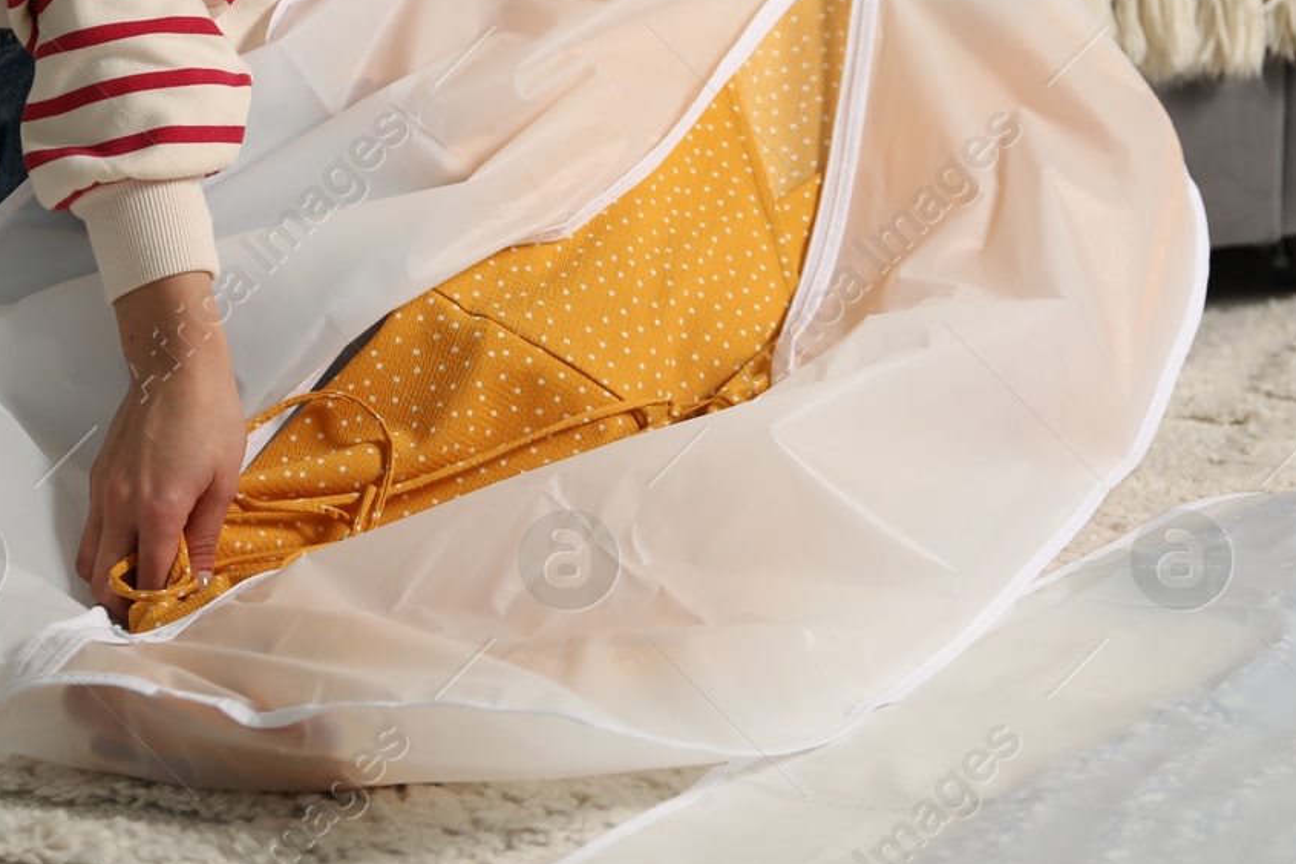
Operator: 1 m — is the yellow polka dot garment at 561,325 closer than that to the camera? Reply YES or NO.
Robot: NO
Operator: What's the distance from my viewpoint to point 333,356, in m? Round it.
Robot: 1.79 m
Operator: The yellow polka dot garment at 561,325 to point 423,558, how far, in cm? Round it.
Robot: 18 cm
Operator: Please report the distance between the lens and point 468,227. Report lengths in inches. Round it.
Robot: 71 in
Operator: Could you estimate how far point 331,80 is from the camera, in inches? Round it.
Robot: 73 in
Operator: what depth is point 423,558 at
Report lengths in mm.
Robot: 1681 mm
